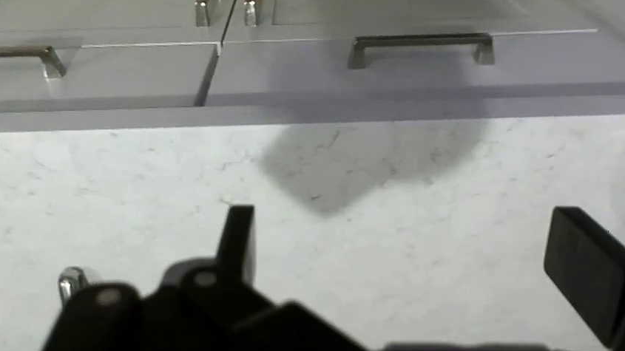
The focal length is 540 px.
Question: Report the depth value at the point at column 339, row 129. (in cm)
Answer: 42.3 cm.

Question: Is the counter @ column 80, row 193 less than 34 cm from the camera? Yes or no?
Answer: No.

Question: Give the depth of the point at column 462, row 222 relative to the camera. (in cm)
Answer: 47.8 cm.

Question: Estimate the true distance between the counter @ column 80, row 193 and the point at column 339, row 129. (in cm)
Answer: 22.2 cm.

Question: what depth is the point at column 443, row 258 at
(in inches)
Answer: 19.7 in.

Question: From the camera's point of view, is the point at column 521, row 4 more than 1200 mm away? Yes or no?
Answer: No.

